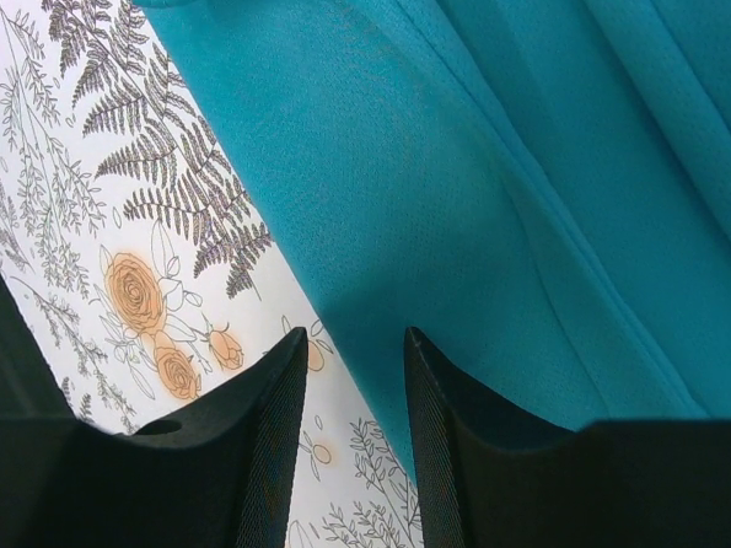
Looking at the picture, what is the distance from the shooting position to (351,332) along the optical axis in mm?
157

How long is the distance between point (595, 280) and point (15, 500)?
117 millimetres

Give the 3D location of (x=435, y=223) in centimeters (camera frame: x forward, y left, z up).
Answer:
(13.4, -1.9, 1.4)

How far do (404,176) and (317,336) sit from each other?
69 millimetres

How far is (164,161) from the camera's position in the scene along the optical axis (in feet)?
0.61

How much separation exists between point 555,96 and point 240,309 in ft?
0.43

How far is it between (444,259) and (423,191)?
0.79 inches

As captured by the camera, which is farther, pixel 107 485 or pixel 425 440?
pixel 425 440

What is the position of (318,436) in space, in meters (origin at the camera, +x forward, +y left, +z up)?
(0.187, 0.018, -0.063)

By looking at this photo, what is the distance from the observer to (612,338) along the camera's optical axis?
0.12 meters

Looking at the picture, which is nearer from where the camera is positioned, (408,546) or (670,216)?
(670,216)

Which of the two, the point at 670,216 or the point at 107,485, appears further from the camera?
the point at 670,216

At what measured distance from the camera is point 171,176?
186mm

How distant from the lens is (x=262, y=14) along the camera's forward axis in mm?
139

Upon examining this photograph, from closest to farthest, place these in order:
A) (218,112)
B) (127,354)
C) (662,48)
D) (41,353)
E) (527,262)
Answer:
(662,48) < (527,262) < (218,112) < (127,354) < (41,353)

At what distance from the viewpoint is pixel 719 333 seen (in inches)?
4.30

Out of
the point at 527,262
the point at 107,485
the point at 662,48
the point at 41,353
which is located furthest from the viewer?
the point at 41,353

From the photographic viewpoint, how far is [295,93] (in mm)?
142

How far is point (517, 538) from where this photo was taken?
0.169 feet

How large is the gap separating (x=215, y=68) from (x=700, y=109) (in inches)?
5.20

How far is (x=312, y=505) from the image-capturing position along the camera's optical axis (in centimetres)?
20.1

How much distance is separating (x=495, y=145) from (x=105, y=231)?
182 millimetres

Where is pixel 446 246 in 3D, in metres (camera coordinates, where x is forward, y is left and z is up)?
(0.135, -0.023, 0.008)
